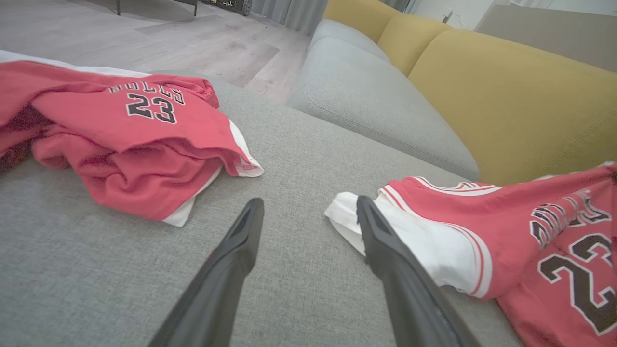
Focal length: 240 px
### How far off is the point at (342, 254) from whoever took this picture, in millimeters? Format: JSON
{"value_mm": 192}

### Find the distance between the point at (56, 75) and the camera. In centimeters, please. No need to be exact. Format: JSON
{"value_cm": 19}

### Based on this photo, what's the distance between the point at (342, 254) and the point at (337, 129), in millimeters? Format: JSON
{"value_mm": 252}

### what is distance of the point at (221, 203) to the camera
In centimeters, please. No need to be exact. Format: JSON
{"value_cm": 19}

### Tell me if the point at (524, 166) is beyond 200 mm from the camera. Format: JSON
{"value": true}

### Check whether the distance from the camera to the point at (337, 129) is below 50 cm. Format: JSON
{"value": true}

